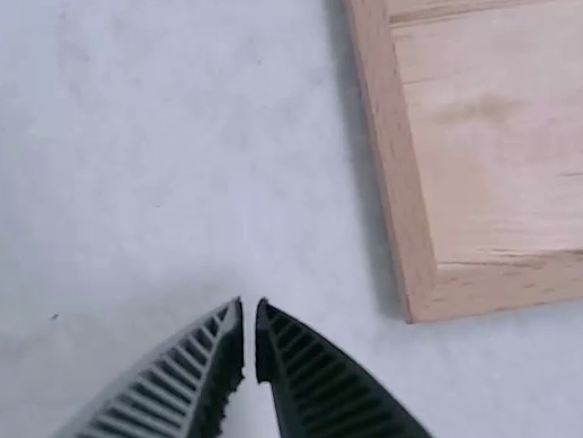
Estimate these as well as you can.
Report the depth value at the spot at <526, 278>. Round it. 14 cm.
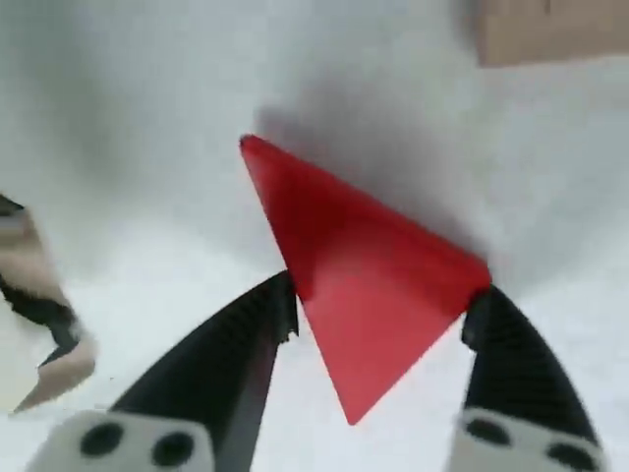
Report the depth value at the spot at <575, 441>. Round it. 7 cm.
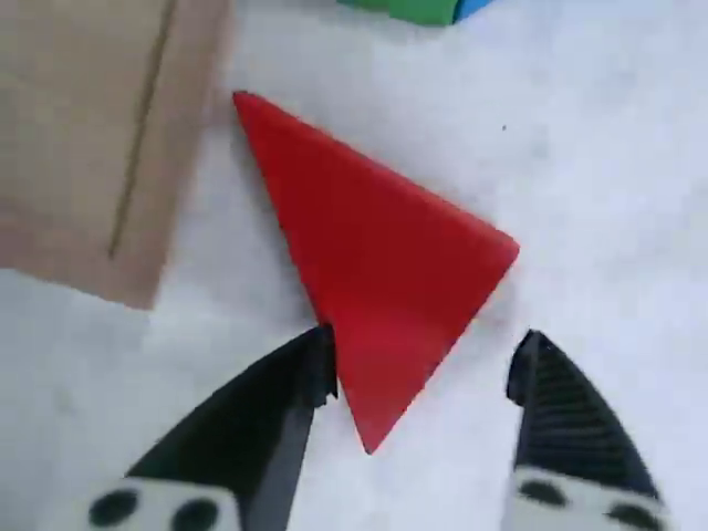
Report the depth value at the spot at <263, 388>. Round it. 10 cm.
